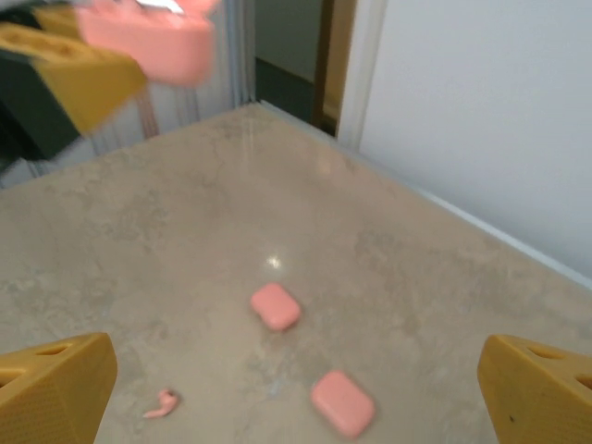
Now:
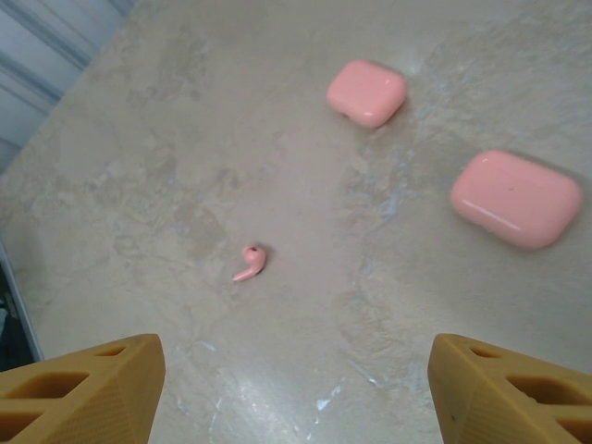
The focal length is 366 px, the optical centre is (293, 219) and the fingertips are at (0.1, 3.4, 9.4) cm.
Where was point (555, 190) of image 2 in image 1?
[363, 405]
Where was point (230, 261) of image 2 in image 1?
[143, 399]
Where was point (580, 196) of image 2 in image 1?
[374, 412]
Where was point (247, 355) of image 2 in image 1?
out of view
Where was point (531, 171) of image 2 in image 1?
[354, 390]
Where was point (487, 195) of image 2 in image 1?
[330, 398]
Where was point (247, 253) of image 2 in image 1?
[164, 396]
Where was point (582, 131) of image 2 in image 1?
[380, 374]
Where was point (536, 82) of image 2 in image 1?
[365, 337]
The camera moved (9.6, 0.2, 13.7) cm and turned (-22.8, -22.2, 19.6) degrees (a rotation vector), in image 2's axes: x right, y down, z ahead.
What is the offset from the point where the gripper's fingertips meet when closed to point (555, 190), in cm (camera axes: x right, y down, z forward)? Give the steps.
Same point in image 1: (363, 405)
Lens distortion: small, but there's too little parallax to triangulate reliably
Depth by eye ≈ 18.8 cm
Right of the camera = (x - centre x) × depth / focal length = (555 - 293) × 18.8 / 366 = 13.5 cm
Down from the camera = (y - centre y) × depth / focal length = (190 - 219) × 18.8 / 366 = -1.5 cm
From the fingertips = (right, down, depth) - fingertips = (13.5, -1.5, 18.8) - (0.1, 3.4, 9.4) = (13.4, -4.9, 9.4) cm
If I closed now, would that point be between the fingertips? no
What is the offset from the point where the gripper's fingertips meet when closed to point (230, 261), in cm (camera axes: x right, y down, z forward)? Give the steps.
Same point in image 1: (143, 399)
Lens distortion: small
Without the rotation = (143, 399) rotated by (22.8, 22.2, -19.6) degrees = (334, 248)
Disparity in x = 334 - 230 = 104 px
Pixels from centre = 334 - 293 = 41 px
Depth = (focal length × move right - pixels from centre × move ahead) / disparity = (366 × 9.6 - 41 × 13.7) / 104 = (3513.6 - 561.7) / 104 = 2951.9 / 104 = 28.4 cm
Right of the camera = (x - centre x) × depth / focal length = (230 - 293) × 28.4 / 366 = -4.9 cm
Down from the camera = (y - centre y) × depth / focal length = (261 - 219) × 28.4 / 366 = 3.3 cm
From the fingertips = (right, down, depth) - fingertips = (-4.9, 3.3, 28.4) - (0.1, 3.4, 9.4) = (-5.0, -0.1, 19.0) cm
If I closed now, would that point be between the fingertips? no
